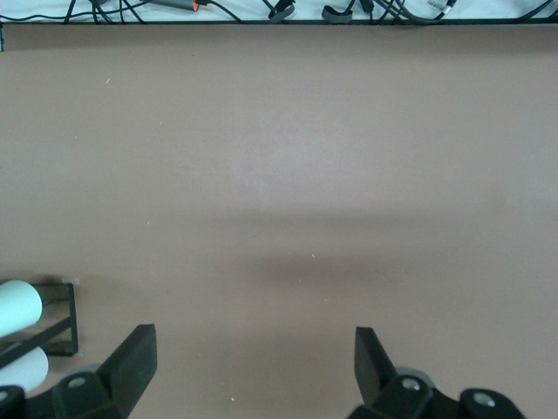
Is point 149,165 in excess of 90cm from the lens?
no
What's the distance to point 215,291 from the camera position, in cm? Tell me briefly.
58.2cm.
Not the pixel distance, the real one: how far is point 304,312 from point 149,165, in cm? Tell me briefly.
Best guess: 36.3cm.
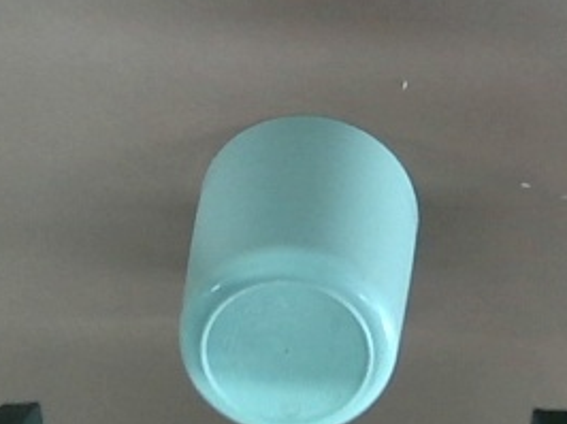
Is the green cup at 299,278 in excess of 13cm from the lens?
yes
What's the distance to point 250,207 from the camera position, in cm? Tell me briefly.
23.1cm.
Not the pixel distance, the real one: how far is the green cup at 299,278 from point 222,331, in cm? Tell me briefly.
Best guess: 2.5cm.
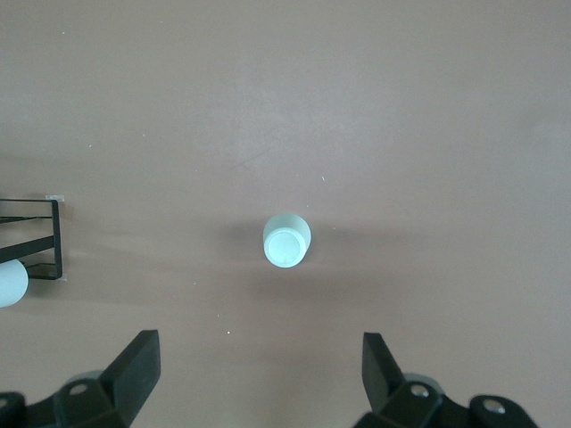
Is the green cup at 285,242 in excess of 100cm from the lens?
no
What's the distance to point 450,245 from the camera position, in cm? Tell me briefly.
54.0cm.
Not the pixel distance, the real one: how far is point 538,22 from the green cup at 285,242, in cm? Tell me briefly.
Best guess: 47.7cm.
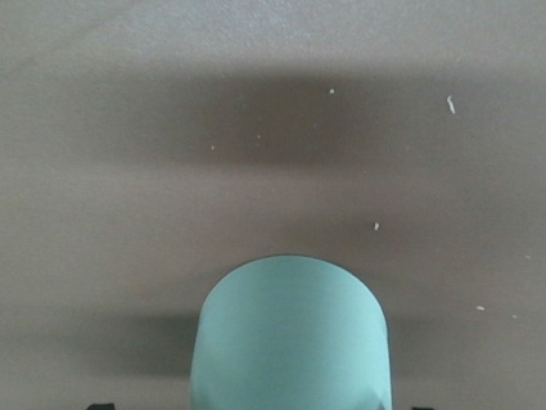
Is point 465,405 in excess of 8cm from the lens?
yes
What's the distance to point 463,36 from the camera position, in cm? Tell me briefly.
15.8cm.
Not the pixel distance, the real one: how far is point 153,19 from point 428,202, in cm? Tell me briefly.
Best guess: 11.0cm.
